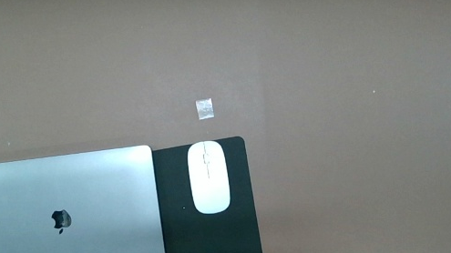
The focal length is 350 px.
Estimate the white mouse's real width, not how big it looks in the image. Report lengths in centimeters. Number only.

5.7

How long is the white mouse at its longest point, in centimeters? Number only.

11.3

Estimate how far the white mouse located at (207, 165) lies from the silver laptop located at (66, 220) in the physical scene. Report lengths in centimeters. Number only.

23.7

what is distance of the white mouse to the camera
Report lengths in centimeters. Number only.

55.3

